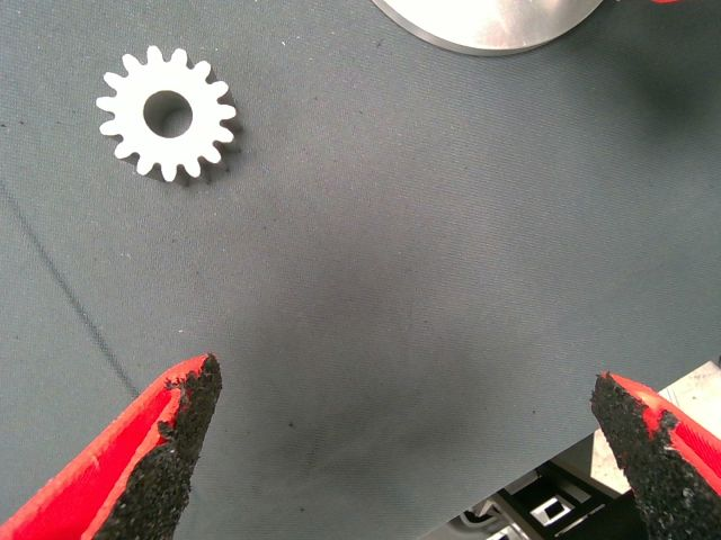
From where this photo was taken, how far away is the bright silver gear at (x=167, y=111)? That's 0.150 m.
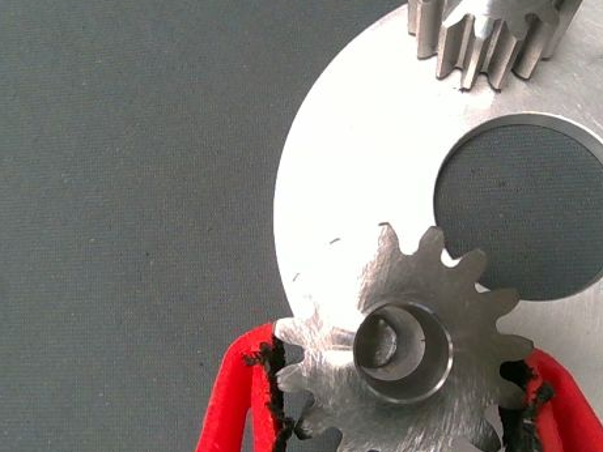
From where this photo was taken, how far away is the planetary gear at (x=406, y=357)? That's 0.078 m.
